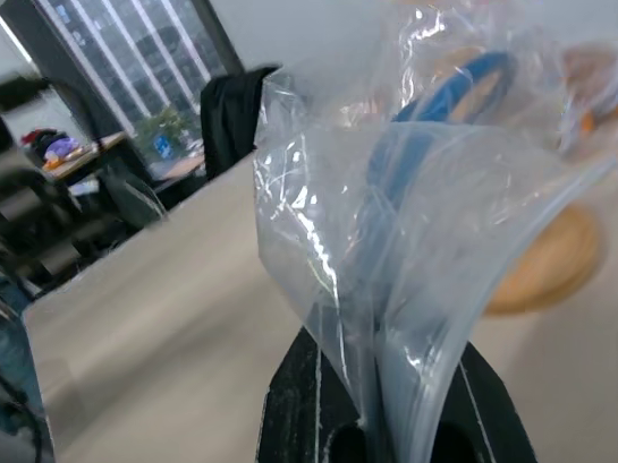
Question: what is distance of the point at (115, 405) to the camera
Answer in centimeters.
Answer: 35.7 centimeters

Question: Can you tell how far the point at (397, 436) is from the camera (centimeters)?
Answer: 6.3 centimeters

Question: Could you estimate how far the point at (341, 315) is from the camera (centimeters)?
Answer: 7.6 centimeters

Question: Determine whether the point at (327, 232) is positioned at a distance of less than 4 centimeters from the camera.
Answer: no

